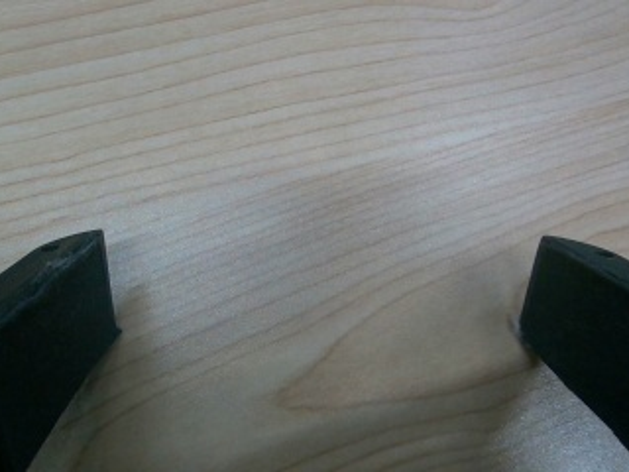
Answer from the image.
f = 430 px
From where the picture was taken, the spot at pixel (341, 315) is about ten centimetres away.
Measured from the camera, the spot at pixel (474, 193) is twelve centimetres away.
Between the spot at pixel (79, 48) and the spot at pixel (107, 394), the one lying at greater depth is the spot at pixel (79, 48).
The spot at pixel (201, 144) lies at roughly twelve centimetres from the camera.
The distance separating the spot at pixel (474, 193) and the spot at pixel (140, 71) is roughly ten centimetres.
